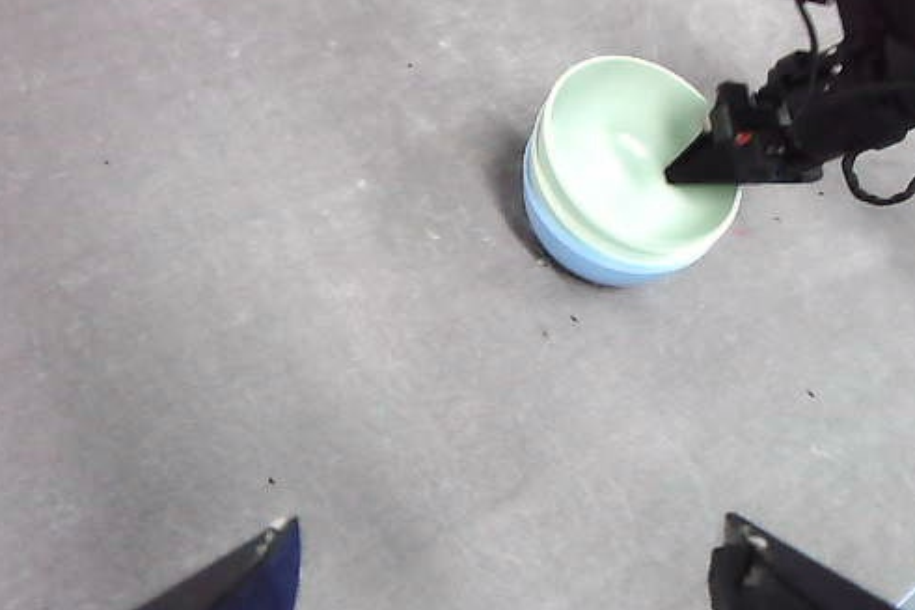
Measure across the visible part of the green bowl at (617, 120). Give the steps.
True size ~ 14.0 cm
Opposite edges: (540, 112), (735, 210)
Size in the image = sqrt((735 - 540)**2 + (210 - 112)**2) = 218 px
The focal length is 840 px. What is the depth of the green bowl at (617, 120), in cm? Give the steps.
Depth = focal length * true size / size in the image = 840 * 14.0 / 218 = 53.9 cm
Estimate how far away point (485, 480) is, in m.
0.488
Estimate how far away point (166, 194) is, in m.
0.537
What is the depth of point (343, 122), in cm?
60.1
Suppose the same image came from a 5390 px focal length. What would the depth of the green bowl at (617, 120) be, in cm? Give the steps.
Depth = focal length * true size / size in the image = 5390 * 14.0 / 218 = 346.1 cm
